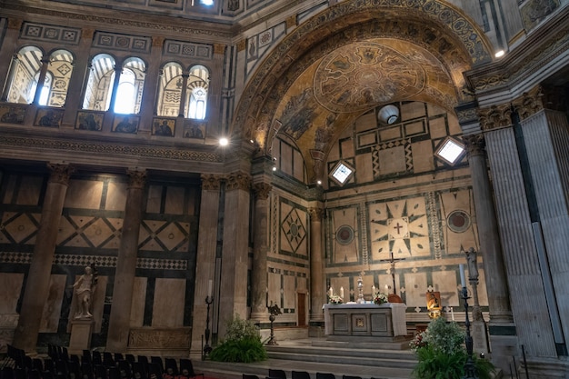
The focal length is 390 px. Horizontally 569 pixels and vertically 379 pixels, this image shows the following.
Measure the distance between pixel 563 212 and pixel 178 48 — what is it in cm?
1531

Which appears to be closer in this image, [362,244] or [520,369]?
[520,369]

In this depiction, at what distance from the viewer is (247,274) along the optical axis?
14.9 m

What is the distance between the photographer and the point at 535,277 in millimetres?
9133

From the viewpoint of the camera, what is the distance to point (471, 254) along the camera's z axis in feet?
37.7

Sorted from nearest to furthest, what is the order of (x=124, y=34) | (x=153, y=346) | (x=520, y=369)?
(x=520, y=369), (x=153, y=346), (x=124, y=34)

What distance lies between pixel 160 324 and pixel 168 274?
192 centimetres

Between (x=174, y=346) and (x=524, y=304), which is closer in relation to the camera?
(x=524, y=304)

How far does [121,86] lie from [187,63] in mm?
3948

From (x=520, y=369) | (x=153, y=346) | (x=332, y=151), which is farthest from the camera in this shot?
(x=332, y=151)

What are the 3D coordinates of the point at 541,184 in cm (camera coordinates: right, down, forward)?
(627, -11, 944)

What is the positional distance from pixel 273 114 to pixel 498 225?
977 cm

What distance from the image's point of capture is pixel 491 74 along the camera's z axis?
35.2ft

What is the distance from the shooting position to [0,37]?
15617 mm

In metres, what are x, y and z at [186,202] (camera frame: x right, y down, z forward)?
(-4.19, 0.55, 16.56)

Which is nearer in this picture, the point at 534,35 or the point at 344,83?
the point at 534,35

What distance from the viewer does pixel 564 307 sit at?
854 cm

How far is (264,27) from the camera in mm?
16641

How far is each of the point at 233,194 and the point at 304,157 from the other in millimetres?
7151

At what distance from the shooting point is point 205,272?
1441 cm

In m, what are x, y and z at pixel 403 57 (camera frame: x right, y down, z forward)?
(5.01, -5.57, 16.33)

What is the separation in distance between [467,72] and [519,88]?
141 cm

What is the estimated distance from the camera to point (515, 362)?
30.8ft
